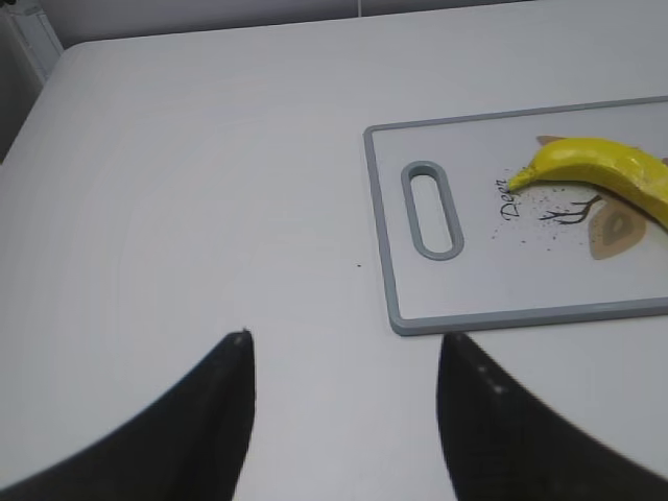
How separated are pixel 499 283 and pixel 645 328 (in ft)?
0.332

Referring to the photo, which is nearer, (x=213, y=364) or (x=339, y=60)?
(x=213, y=364)

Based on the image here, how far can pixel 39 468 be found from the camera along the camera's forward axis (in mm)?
330

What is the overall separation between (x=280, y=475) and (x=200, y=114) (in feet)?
1.233

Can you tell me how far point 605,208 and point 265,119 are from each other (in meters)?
0.330

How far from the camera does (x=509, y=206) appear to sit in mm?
432

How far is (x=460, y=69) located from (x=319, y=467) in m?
0.432

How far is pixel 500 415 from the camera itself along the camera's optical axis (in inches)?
3.23

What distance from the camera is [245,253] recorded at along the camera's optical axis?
0.427 meters

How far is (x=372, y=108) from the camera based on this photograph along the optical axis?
1.750 feet

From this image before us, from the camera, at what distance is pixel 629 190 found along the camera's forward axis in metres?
0.410

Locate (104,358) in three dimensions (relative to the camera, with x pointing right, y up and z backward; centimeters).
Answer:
(-16.9, -9.0, -37.6)

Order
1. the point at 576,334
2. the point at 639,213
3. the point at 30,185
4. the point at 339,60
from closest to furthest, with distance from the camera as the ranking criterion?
the point at 576,334 → the point at 639,213 → the point at 30,185 → the point at 339,60

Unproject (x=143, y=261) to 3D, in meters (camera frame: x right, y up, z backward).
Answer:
(-0.161, -0.022, -0.429)

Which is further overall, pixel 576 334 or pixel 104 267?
pixel 104 267

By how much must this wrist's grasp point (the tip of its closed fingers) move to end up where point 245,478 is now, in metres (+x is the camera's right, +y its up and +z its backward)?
(-0.059, -0.118, -0.199)

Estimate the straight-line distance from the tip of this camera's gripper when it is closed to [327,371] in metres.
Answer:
0.246

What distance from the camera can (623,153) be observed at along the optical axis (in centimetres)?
41.6

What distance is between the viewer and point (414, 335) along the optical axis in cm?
37.1

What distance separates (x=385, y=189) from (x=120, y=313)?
0.241 meters

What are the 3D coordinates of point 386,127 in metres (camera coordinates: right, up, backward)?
(0.049, 0.106, -0.507)

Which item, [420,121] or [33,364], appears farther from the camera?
[420,121]

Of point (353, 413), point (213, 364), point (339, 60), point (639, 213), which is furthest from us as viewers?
point (339, 60)

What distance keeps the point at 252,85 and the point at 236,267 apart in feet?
0.814

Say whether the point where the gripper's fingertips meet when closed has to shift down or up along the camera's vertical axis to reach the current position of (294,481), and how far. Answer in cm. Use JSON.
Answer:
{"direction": "down", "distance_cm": 11.8}

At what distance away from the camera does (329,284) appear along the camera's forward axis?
40.3cm

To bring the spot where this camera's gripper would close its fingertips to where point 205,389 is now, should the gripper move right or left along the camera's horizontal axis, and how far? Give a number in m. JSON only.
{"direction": "left", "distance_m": 0.025}
